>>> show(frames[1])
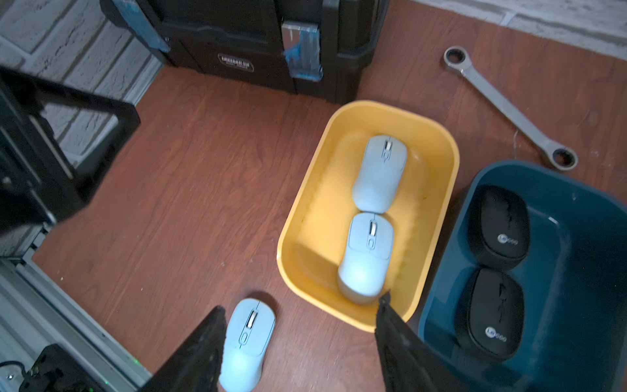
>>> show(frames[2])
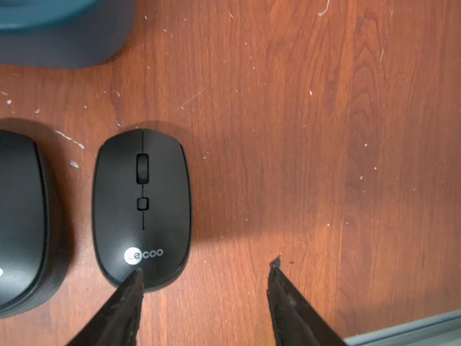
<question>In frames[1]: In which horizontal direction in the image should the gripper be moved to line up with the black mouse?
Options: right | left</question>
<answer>right</answer>
